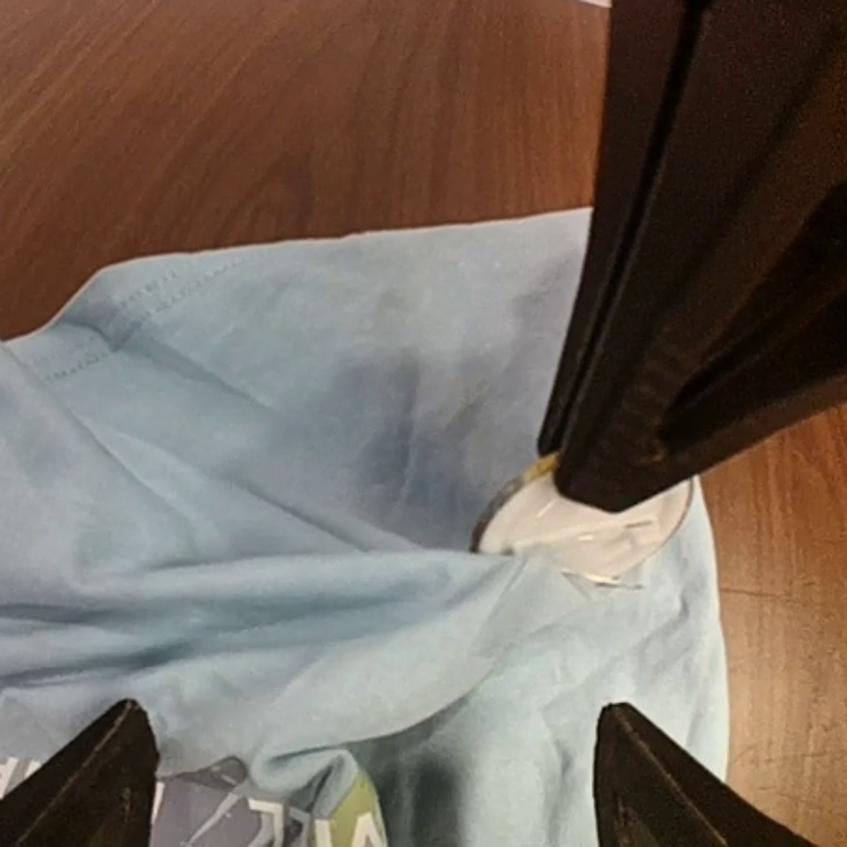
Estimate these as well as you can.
For the slowest grab of the brooch seen at (x=587, y=518), should the gripper parked at the left or right edge of the picture be used?
=> Left
If a hook dragged the brooch seen at (x=587, y=518) horizontally until it lined up with the picture's centre, would it move right or left?
=> Left
